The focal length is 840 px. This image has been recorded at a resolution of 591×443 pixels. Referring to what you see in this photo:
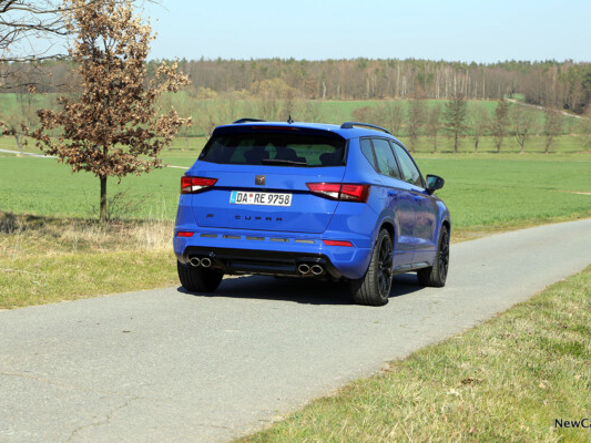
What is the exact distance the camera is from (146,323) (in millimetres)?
7284

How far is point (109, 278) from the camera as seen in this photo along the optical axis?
33.5 ft

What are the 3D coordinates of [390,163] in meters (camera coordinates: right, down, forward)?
(1.10, -0.67, 9.68)

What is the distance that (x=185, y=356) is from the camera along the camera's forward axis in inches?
236

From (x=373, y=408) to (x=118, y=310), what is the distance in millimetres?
3976

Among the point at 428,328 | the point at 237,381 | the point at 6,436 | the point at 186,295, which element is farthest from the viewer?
the point at 186,295

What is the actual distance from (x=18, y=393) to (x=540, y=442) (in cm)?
285

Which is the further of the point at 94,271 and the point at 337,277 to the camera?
the point at 94,271

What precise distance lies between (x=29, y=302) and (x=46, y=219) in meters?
14.4

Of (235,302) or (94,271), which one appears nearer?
(235,302)

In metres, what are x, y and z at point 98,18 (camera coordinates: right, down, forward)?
(-4.21, -4.34, 18.04)

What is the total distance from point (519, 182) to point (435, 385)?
2704 inches

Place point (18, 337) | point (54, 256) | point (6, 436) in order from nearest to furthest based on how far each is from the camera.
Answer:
point (6, 436), point (18, 337), point (54, 256)

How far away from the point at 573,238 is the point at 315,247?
48.1 ft

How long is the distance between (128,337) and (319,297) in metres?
3.37

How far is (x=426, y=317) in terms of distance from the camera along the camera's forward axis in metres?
8.42

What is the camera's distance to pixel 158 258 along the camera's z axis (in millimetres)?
12347

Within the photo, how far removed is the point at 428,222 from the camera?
10.6 m

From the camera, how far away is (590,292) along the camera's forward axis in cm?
1036

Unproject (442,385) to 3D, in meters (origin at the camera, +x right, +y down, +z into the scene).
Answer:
(0.92, 1.03, 5.25)

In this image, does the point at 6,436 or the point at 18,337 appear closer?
the point at 6,436

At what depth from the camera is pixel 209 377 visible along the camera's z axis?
5.40m

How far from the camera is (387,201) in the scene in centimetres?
891
